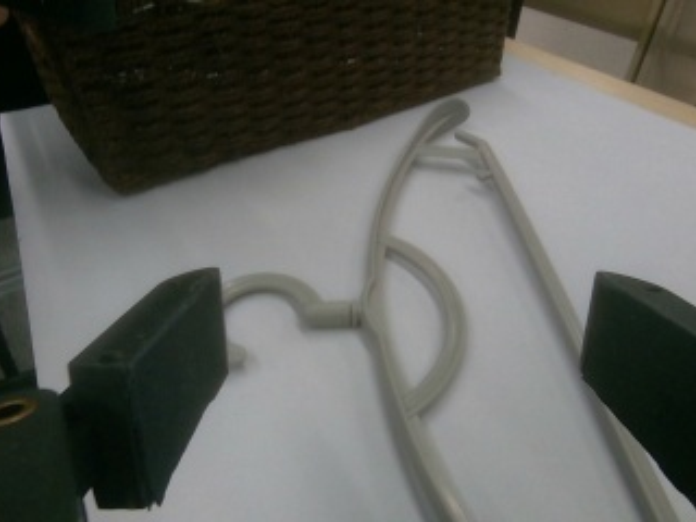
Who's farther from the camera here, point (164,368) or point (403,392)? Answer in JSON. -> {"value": "point (403,392)"}
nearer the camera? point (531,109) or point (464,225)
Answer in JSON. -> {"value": "point (464,225)"}
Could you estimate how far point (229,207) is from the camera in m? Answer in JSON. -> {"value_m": 0.319}
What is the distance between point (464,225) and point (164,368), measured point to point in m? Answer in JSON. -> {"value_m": 0.252}
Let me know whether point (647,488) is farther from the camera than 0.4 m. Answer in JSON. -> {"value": false}
